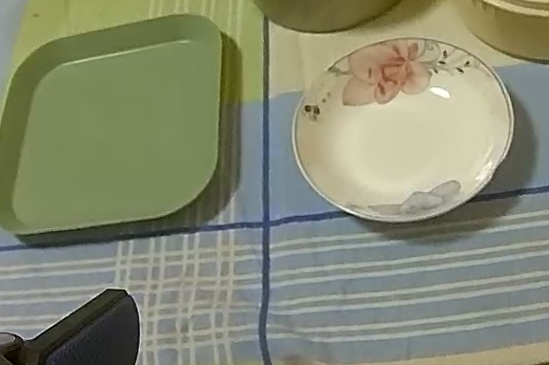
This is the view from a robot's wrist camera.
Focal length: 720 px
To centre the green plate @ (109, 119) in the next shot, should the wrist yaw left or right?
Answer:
left
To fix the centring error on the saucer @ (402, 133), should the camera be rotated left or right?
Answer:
right
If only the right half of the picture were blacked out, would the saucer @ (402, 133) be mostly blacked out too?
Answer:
yes
